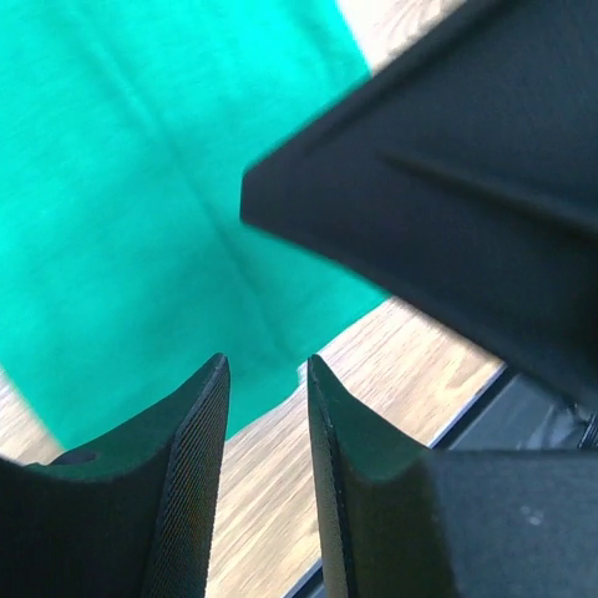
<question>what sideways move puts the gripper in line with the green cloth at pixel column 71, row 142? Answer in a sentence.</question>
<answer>Compared with the fingertips, the green cloth at pixel column 71, row 142 sits off to the side by 7.8 centimetres to the left.</answer>
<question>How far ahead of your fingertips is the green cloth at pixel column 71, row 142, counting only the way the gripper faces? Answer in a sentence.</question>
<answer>In the gripper's forward direction, the gap from the tips to the green cloth at pixel column 71, row 142 measures 9.1 centimetres.</answer>
